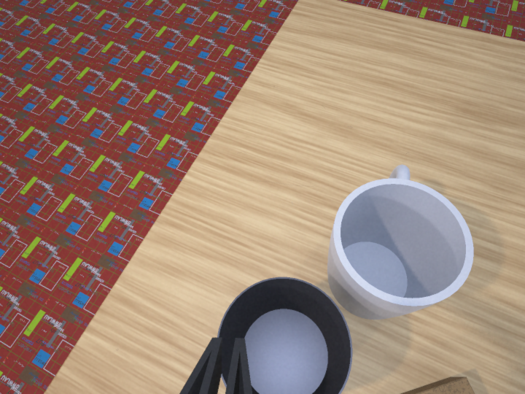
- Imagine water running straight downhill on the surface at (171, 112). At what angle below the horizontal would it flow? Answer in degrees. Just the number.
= 0
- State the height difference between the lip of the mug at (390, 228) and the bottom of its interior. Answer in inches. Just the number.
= 3.9
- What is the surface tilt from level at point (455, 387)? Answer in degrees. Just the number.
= 0
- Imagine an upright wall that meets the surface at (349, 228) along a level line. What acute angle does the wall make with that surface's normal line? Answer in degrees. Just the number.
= 86
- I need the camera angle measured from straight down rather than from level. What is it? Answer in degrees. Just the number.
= 28
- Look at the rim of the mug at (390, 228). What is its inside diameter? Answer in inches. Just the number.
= 3.1
